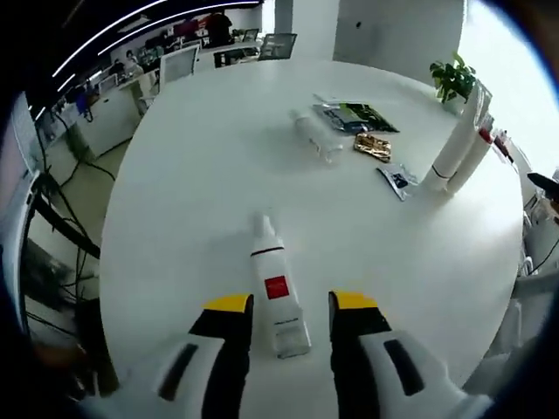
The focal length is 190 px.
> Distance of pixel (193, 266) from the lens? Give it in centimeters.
around 16 centimeters
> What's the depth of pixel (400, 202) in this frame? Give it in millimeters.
around 200 millimeters
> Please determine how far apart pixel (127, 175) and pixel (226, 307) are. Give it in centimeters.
around 31 centimeters
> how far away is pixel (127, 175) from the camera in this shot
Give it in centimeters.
around 23 centimeters
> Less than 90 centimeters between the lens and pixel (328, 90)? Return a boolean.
true
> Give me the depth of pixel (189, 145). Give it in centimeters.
around 26 centimeters
